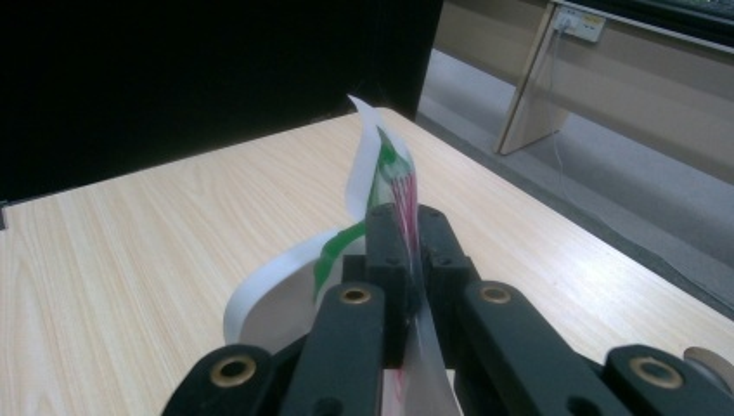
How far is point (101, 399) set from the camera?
26.3cm

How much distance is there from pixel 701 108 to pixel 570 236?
50.16 inches

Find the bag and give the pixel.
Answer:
(369, 165)

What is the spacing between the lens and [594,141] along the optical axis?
7.094 feet

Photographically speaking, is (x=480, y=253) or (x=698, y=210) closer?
(x=480, y=253)

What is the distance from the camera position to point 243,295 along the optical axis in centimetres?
13.8

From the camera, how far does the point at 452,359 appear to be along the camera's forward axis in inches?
3.05

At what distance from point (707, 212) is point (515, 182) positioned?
922 millimetres

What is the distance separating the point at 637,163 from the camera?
6.635 feet

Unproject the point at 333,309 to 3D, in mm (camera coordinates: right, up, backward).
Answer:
(-6, -18, -69)

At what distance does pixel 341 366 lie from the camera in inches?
2.18

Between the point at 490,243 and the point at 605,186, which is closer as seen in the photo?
the point at 490,243

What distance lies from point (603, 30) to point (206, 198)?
1556 millimetres

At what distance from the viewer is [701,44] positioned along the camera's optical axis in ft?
3.95

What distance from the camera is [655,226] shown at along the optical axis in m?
1.65

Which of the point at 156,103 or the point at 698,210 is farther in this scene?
the point at 698,210

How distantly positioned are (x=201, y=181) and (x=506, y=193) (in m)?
0.39

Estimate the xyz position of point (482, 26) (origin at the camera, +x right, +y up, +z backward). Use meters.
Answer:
(0.534, 0.835, -1.711)
